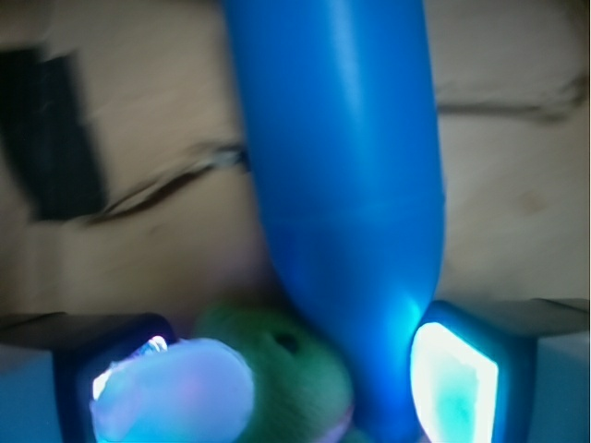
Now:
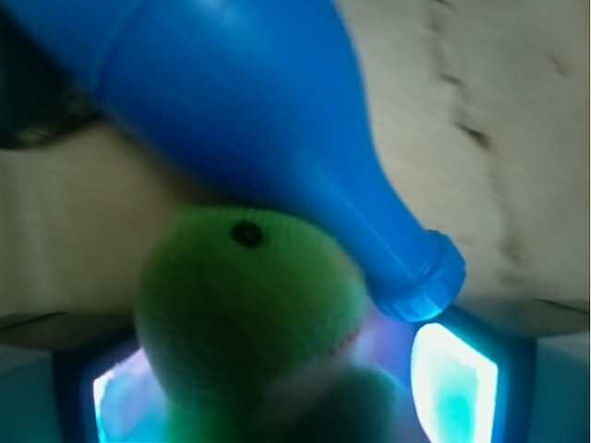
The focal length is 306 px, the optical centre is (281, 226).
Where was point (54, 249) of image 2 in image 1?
[39, 268]
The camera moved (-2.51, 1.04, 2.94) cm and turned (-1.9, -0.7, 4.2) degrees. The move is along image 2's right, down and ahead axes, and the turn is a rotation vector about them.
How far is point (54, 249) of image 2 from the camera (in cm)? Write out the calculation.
Same point in image 1: (39, 268)
Lens distortion: too large to triangulate
Depth by eye ≈ 6.0 cm
